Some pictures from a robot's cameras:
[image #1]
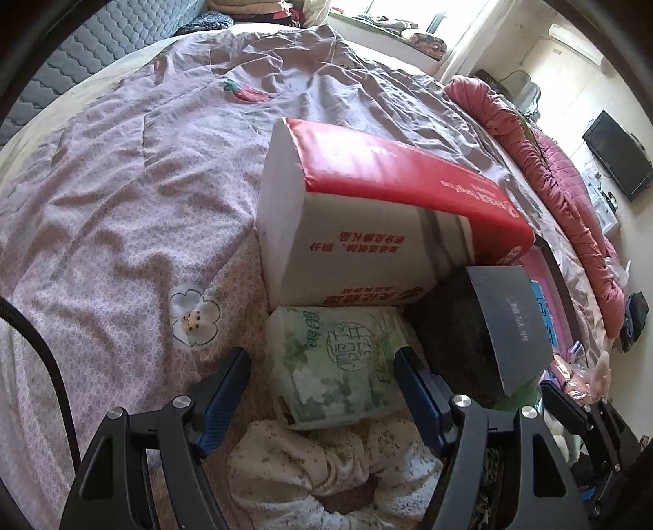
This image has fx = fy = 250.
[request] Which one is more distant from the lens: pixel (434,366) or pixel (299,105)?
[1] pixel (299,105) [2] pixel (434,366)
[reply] [1] pixel (299,105)
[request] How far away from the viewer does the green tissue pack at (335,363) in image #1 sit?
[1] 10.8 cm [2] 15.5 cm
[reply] [1] 10.8 cm
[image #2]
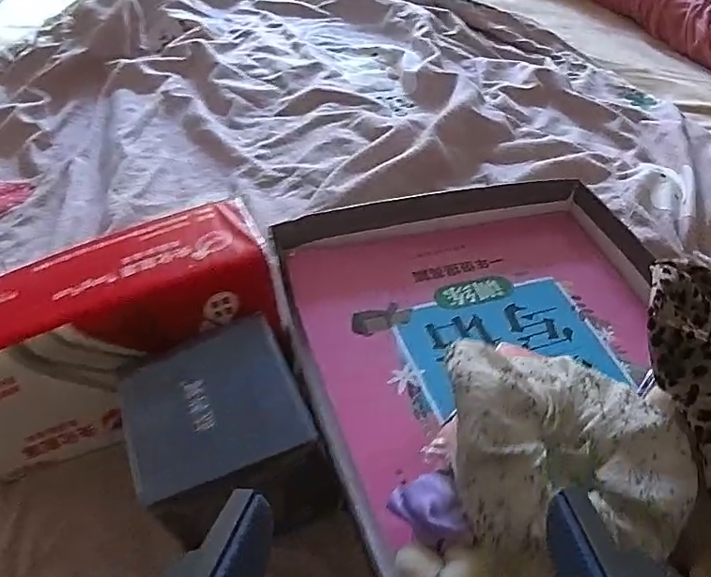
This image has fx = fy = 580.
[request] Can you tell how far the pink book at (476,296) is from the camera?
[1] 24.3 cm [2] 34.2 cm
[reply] [2] 34.2 cm
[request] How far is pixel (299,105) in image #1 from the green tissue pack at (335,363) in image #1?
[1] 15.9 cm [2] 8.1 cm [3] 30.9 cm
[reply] [3] 30.9 cm
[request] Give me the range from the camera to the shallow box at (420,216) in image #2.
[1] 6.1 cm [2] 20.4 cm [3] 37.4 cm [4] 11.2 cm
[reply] [3] 37.4 cm
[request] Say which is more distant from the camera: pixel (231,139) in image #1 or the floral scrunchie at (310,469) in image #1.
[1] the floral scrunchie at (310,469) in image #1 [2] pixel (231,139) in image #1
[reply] [2] pixel (231,139) in image #1
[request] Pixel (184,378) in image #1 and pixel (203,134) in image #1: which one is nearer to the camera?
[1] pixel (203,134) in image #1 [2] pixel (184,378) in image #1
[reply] [2] pixel (184,378) in image #1
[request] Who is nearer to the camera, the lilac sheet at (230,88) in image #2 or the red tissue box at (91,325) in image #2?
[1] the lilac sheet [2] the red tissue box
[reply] [2] the red tissue box
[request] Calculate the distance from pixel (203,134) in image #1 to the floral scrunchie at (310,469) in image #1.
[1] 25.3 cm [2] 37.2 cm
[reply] [1] 25.3 cm
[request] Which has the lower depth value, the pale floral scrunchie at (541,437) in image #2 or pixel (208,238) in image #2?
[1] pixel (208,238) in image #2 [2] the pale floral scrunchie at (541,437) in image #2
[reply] [2] the pale floral scrunchie at (541,437) in image #2
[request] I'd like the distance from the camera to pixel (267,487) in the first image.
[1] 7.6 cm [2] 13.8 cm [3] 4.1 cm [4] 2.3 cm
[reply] [1] 7.6 cm
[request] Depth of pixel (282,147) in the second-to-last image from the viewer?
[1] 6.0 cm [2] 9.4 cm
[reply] [2] 9.4 cm
